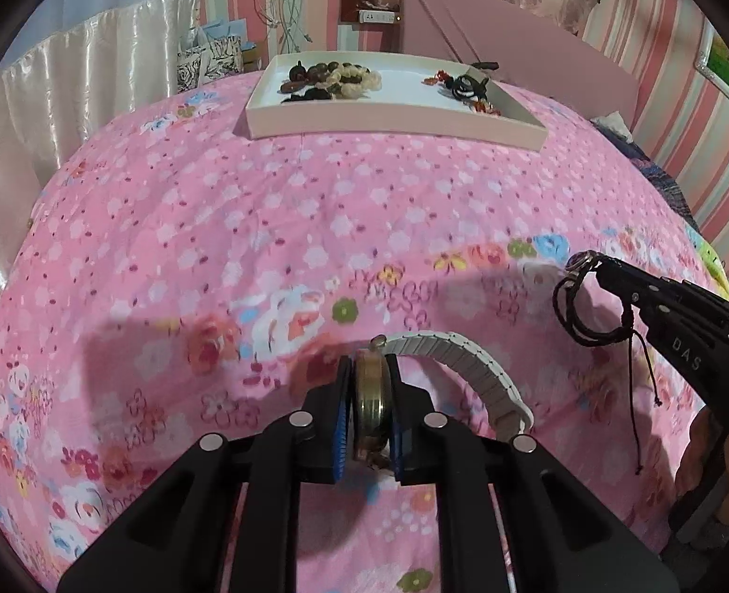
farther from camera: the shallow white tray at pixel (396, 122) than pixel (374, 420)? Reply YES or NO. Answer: YES
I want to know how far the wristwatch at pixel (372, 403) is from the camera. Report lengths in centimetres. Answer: Roughly 8.8 centimetres
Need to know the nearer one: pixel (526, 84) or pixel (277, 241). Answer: Pixel (277, 241)
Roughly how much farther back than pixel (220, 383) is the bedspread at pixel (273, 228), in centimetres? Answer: Roughly 5.2 centimetres
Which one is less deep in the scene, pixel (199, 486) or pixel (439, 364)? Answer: Pixel (199, 486)
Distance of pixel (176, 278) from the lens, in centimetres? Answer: Roughly 15.3 centimetres
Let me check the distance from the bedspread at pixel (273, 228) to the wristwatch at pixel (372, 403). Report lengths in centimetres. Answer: Roughly 13.3 centimetres
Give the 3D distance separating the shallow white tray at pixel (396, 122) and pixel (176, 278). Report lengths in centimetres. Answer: Roughly 23.2 centimetres
